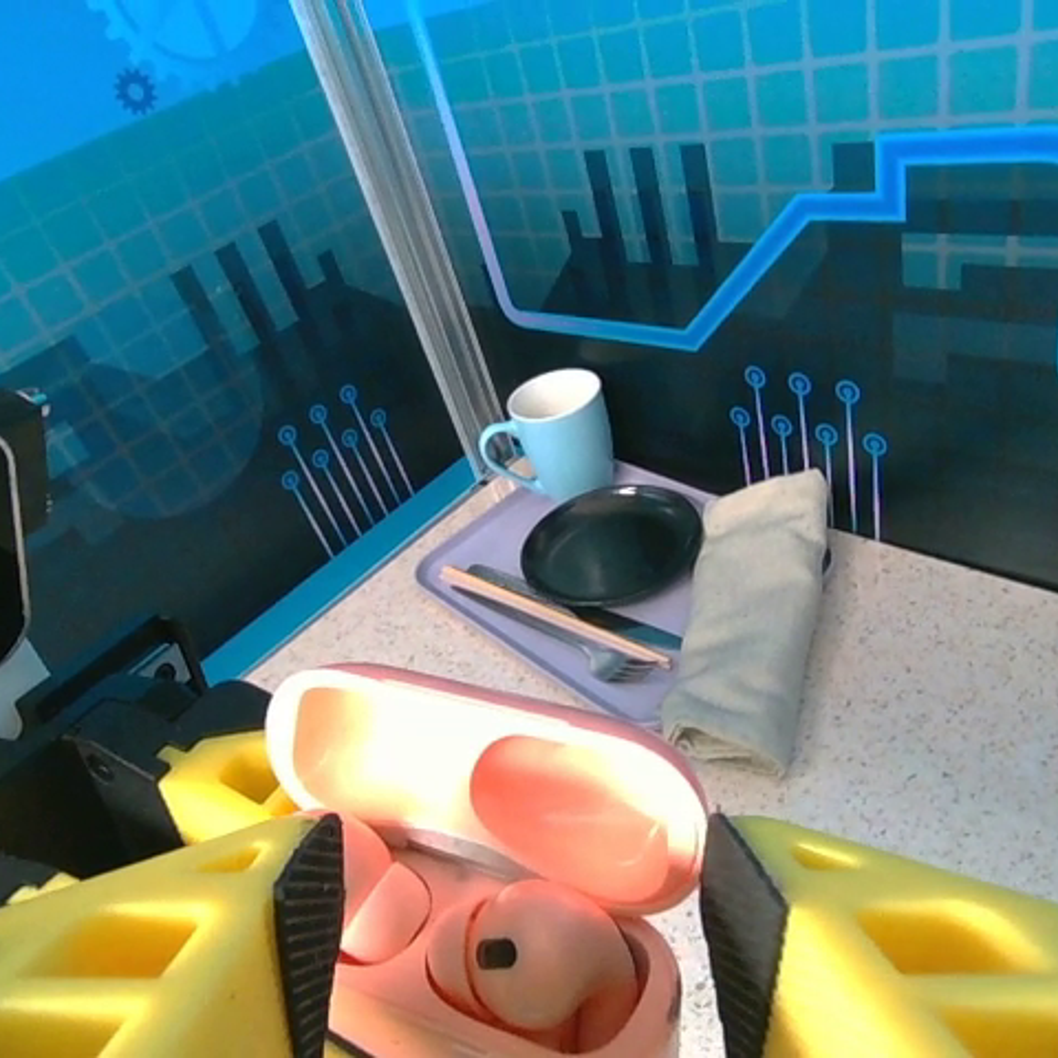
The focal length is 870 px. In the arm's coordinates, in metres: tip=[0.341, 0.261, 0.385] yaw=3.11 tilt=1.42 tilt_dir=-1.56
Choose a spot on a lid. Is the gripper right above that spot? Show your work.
Lid: at (483, 772)
Where the gripper would land: (540, 900)
Offset right in the picture ≈ -0.004 m
Offset up in the picture ≈ 0.014 m
Picture right, in the arm's axes = (cos(yaw), sin(yaw)) = (cos(3.11), sin(3.11)) = (-1.000, 0.032)
Picture up, in the arm's axes = (-sin(yaw), cos(yaw)) = (-0.032, -1.000)
Move = offset right * picture right + offset up * picture up = -0.004 * (-1.000, 0.032) + 0.014 * (-0.032, -1.000) = (0.004, -0.014) m
New position = tip + move = (0.341, 0.261) + (0.004, -0.014) = (0.345, 0.247) m
Length of the move = sqrt(0.004^2 + (-0.014)^2) = 0.015 m
Lined up (within 0.02 m)? 0.015 < 0.02, so yes
